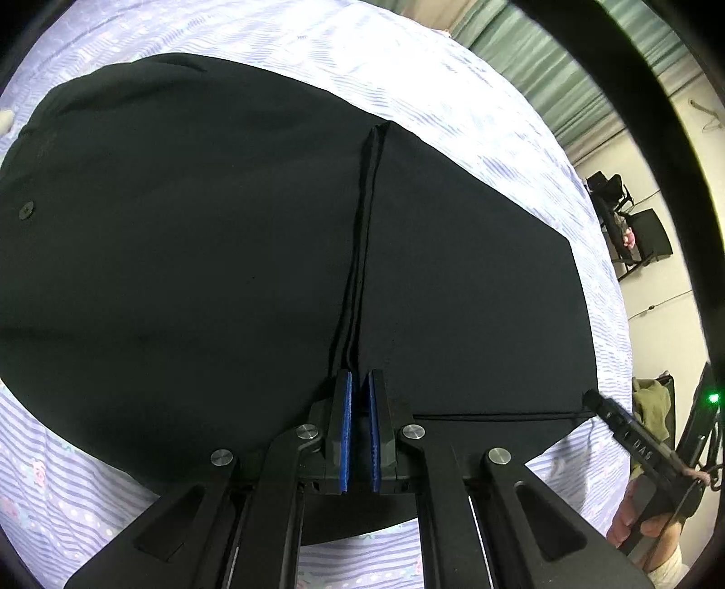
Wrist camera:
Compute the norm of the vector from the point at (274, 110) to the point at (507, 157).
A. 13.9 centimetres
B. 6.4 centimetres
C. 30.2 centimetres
C

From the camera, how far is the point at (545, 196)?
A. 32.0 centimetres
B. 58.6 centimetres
A

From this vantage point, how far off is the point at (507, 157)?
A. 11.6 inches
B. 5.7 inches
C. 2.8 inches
A

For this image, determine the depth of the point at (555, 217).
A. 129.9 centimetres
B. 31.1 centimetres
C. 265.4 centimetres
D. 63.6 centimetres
B

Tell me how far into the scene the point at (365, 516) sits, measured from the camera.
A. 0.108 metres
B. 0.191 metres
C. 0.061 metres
A

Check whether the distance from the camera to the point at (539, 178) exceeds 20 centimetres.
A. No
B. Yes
B

